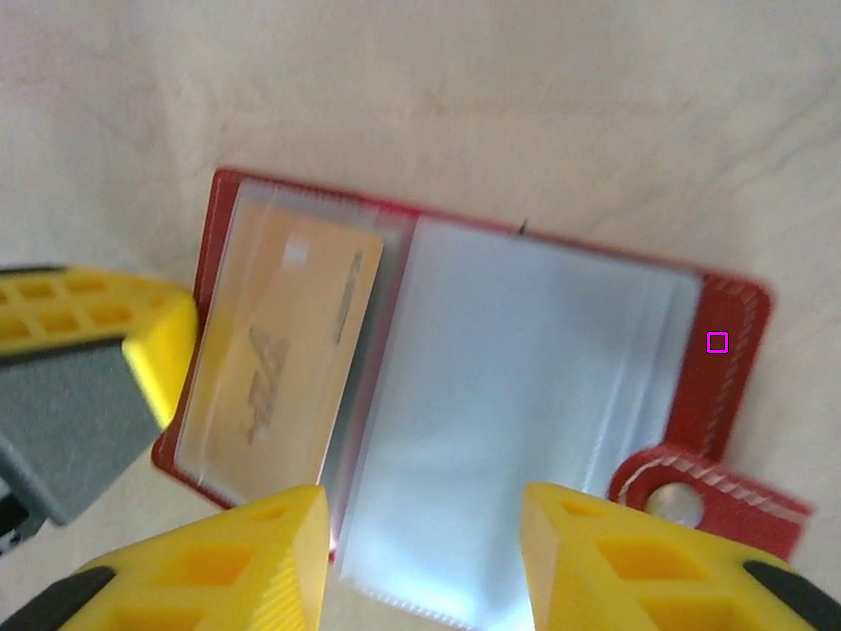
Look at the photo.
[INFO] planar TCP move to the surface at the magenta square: right: 7 cm, then up: 2 cm
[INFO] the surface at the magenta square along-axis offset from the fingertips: 3 cm
